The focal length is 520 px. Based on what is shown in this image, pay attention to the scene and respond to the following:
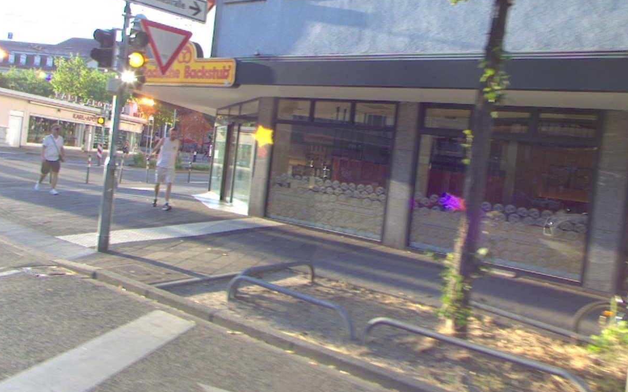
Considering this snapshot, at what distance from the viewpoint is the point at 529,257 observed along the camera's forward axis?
8539mm

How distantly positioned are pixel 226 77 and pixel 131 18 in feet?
9.52

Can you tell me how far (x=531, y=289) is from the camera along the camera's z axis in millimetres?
7746

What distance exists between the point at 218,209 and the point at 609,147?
27.8ft

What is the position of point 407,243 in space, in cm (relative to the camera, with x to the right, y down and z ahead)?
(177, 86, 976)

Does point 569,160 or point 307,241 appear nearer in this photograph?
point 307,241

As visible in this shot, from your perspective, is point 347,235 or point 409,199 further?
point 347,235

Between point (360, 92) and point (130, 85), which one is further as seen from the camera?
point (360, 92)

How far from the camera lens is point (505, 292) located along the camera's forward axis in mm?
7236

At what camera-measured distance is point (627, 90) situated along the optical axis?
622cm

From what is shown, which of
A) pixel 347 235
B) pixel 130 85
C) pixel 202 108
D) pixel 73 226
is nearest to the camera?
pixel 130 85

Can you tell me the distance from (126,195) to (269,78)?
6899 millimetres

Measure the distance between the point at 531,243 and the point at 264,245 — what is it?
4.48 m

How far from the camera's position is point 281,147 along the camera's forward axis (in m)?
12.1

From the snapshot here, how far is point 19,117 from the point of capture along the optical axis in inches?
1563

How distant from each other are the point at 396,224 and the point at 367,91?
8.33 feet

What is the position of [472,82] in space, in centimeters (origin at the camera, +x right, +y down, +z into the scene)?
(227, -156, 732)

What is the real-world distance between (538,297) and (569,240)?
1.42 m

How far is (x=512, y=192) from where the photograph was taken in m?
17.8

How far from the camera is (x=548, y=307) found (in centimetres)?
680

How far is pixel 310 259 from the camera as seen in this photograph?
27.4 feet

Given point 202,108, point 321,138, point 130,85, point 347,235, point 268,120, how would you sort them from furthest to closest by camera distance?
point 321,138
point 202,108
point 268,120
point 347,235
point 130,85

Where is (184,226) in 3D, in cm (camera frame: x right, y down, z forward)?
(-246, 56, 1002)
